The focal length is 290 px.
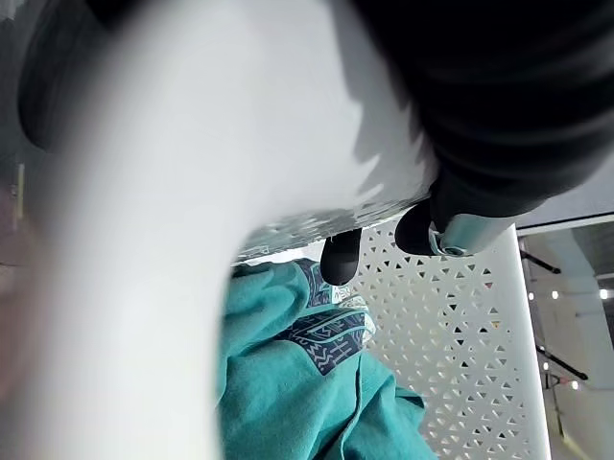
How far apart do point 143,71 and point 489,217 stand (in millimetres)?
79

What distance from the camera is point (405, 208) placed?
0.10 m

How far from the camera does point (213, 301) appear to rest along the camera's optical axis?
0.06m

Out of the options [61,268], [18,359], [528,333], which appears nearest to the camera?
[61,268]

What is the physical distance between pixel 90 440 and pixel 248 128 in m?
0.05

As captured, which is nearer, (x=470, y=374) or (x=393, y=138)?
(x=393, y=138)

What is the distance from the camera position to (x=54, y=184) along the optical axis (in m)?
0.04

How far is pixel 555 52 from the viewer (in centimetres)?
4.4

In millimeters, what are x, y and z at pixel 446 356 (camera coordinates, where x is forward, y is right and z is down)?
(249, 115, 101)

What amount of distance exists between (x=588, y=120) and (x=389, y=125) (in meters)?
0.03

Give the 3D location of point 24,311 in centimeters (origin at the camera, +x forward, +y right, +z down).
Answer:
(6.6, -6.5, 1.6)

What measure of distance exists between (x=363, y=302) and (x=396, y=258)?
0.05 meters

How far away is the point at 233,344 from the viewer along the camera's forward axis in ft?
0.40

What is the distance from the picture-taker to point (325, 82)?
0.171 ft

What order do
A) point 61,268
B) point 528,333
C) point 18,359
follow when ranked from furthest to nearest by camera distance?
point 528,333
point 18,359
point 61,268

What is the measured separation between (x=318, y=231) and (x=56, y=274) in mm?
62

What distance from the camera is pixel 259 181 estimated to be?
0.05 meters

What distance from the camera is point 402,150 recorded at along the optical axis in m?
0.07

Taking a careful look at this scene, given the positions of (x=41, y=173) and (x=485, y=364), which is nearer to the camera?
(x=41, y=173)

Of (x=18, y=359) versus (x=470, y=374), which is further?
(x=470, y=374)

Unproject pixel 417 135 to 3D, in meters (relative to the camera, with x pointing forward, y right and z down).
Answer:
(0.067, 0.024, -0.024)

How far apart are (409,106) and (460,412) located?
272 mm

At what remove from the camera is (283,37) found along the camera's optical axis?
0.05 metres
